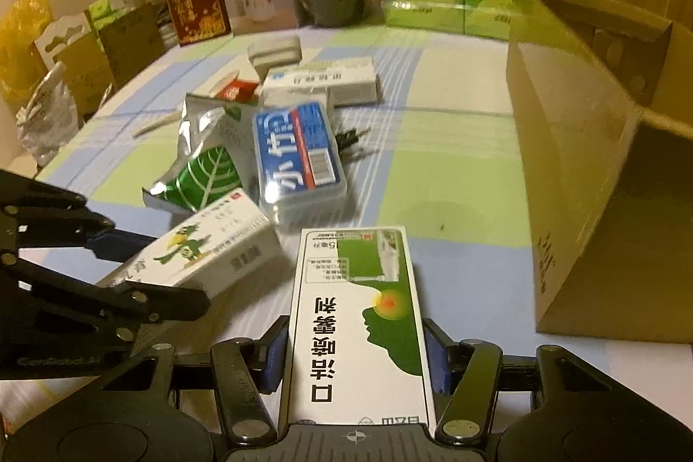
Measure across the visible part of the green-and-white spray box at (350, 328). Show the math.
Actual size ≈ 4.8 cm
Edge pixels: (289, 328), (422, 328)
Apparent size = 422 - 289 = 133 px
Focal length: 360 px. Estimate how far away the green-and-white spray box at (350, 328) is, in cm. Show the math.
Distance = focal length * actual size / apparent size = 360 * 4.8 / 133 = 13.0 cm
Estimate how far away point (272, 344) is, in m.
0.109
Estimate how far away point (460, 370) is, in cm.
9.3
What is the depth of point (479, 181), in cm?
25.8
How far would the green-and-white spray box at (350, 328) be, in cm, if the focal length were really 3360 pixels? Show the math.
Distance = focal length * actual size / apparent size = 3360 * 4.8 / 133 = 121.3 cm
